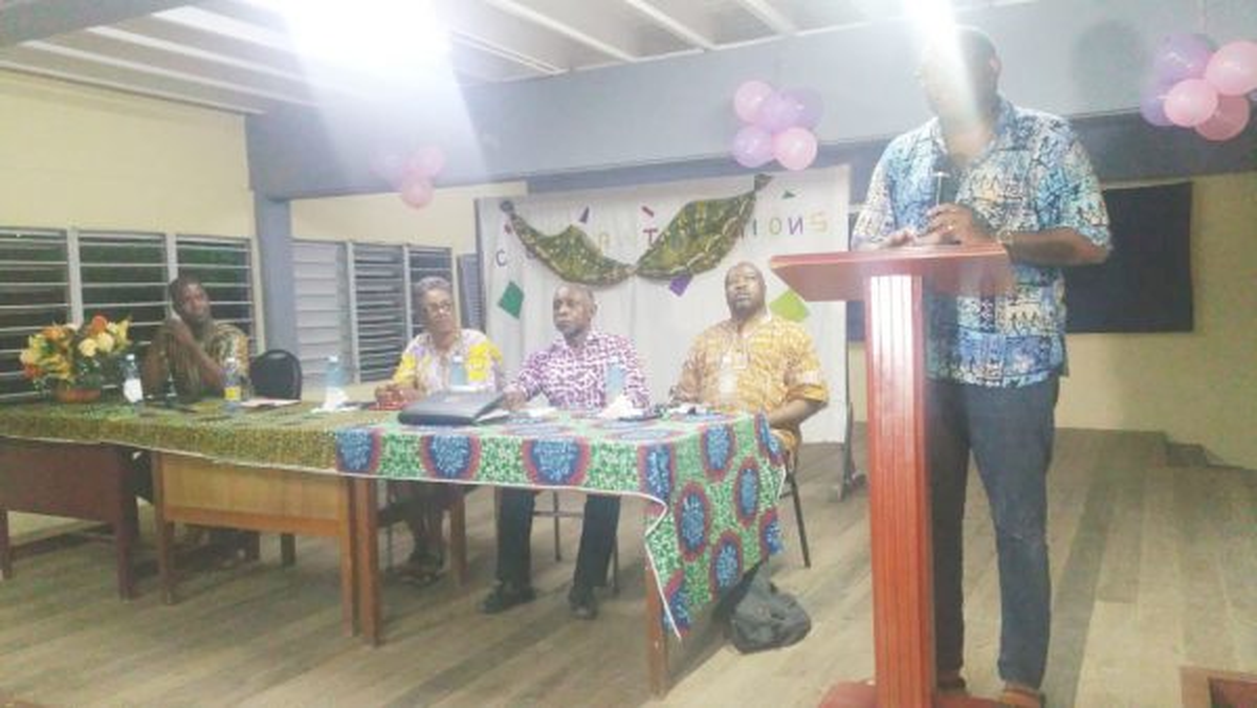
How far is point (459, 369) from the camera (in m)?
3.490
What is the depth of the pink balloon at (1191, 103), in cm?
333.0
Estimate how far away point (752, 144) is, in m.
4.250
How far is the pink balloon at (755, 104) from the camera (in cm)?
421.5
